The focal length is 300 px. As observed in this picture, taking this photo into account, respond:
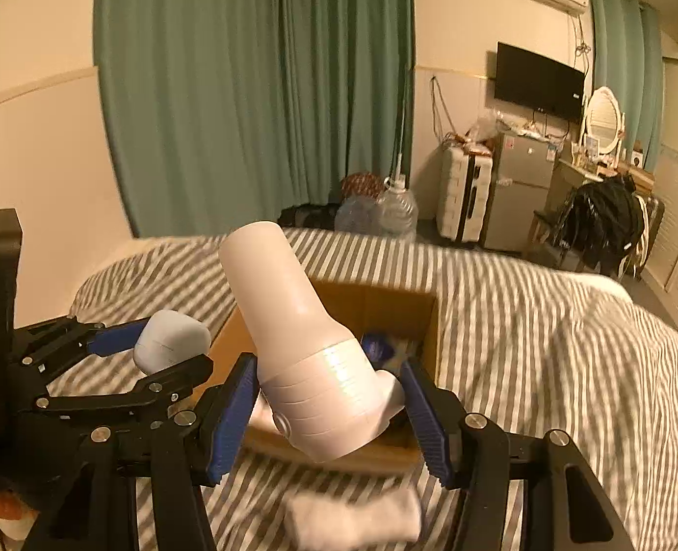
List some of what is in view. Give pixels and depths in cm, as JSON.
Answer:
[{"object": "white bottle", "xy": [312, 360], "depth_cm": 9.5}, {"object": "wall-mounted TV", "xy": [540, 81], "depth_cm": 142.3}]

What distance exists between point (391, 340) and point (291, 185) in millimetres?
2082

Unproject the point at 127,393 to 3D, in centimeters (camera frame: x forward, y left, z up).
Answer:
(10.7, 9.8, -5.4)

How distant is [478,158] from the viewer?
1545 mm

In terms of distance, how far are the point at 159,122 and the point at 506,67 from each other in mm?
2070

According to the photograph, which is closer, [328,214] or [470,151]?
[470,151]

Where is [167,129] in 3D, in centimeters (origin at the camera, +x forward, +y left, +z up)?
(90.3, 63.8, 55.2)

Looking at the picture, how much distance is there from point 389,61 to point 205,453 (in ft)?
7.63

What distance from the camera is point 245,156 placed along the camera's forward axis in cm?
152.7

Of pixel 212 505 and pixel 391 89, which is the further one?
pixel 391 89

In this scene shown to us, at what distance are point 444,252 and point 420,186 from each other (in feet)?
5.80

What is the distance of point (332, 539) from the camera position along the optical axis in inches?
7.19

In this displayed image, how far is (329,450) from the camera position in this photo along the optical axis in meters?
0.09

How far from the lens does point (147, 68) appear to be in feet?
2.32

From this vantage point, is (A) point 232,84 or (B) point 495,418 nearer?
(B) point 495,418

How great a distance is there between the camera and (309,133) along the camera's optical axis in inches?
83.03

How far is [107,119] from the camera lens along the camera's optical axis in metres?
0.60

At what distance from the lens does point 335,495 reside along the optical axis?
259 millimetres
